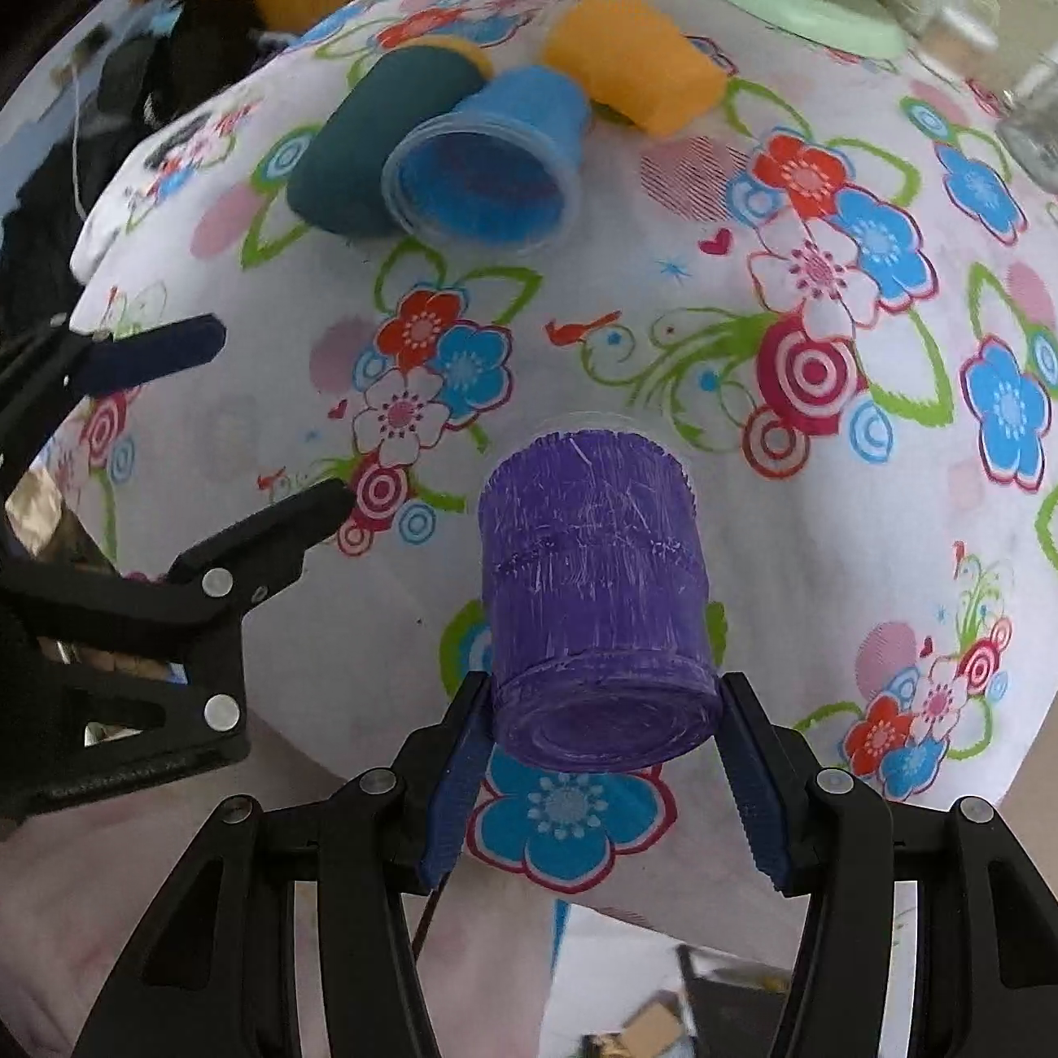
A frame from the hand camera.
Question: What's the grasp width for the purple cup at (x=592, y=560) in m? Tell me briefly.
Answer: About 0.053 m, judging by the image.

Question: Measure longest side of the purple cup at (x=592, y=560). I need it in m. Tell me briefly.
Answer: That's around 0.088 m.

Question: Which is the far one, the blue cup at (x=488, y=174) or the purple cup at (x=592, y=560)? Tell me briefly.
Answer: Probably the blue cup.

